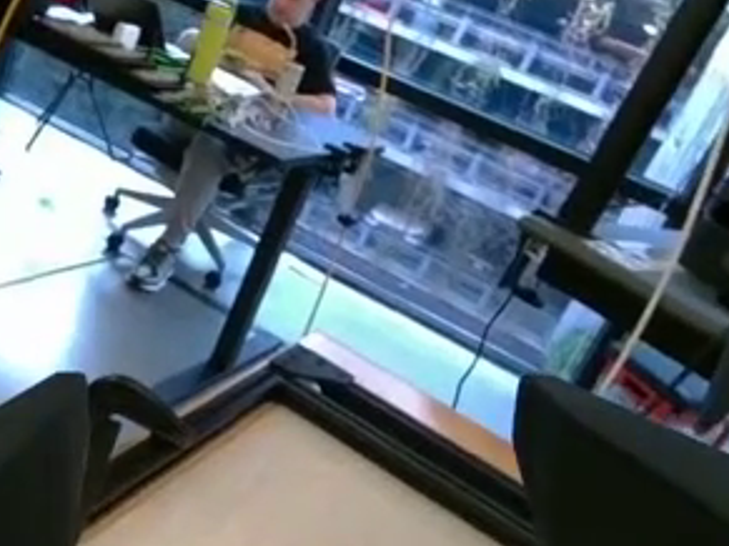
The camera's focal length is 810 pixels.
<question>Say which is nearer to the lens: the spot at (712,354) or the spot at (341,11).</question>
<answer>Weighing the spot at (712,354) against the spot at (341,11) for camera distance, the nearer is the spot at (712,354).</answer>
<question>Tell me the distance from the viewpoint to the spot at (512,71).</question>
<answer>The spot at (512,71) has a depth from the camera of 326 centimeters.</answer>
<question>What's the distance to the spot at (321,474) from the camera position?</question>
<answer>In camera coordinates, the spot at (321,474) has a depth of 59 centimeters.</answer>
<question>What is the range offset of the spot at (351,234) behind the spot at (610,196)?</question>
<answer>Along the depth axis, the spot at (351,234) lies beyond the spot at (610,196) by 237 centimeters.</answer>
